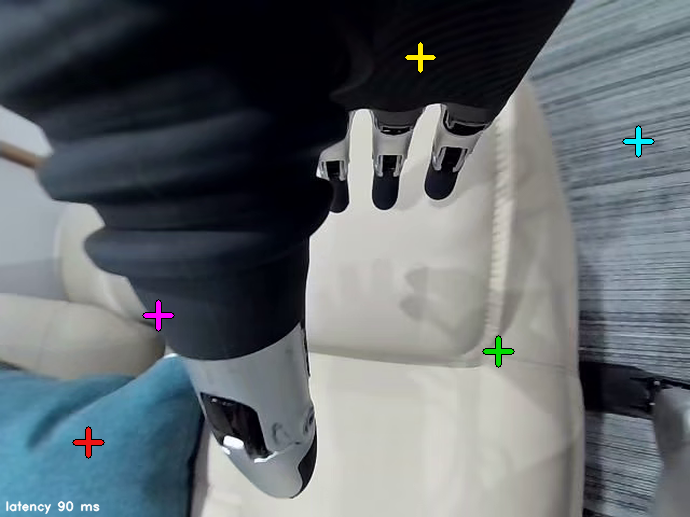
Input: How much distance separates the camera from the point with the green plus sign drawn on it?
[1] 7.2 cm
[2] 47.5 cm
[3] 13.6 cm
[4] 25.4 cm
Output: 4
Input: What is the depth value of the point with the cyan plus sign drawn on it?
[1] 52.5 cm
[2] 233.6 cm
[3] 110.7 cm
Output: 1
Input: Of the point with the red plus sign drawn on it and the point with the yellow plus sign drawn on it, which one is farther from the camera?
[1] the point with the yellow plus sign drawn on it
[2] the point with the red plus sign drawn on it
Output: 2
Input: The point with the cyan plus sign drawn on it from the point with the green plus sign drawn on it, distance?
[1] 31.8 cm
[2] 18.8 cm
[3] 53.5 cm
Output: 3
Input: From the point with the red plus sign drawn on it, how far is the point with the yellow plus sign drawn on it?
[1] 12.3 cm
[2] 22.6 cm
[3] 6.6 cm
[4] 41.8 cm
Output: 4
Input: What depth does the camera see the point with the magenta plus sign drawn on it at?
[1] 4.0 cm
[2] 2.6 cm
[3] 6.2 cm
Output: 3
